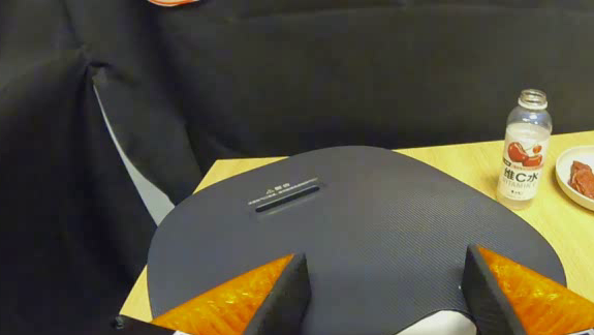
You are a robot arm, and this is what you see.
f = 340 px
The z-distance from the camera to the small bottle near x=524, y=150 is 330 mm.
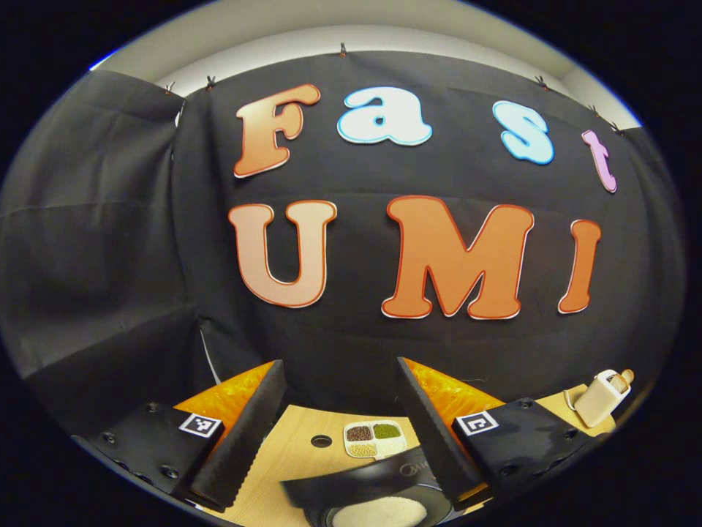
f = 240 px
The z-distance from the camera to the surface at x=367, y=116 is 442 mm.
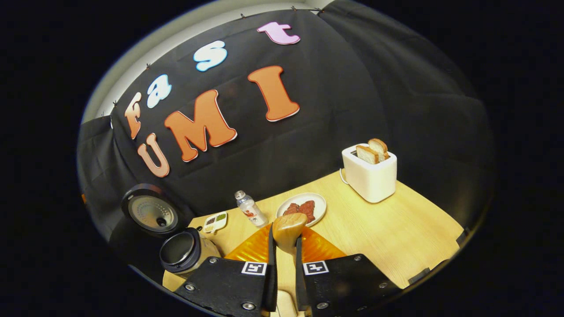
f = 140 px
The z-distance from the camera to the wooden spoon near x=287, y=233 is 105 mm.
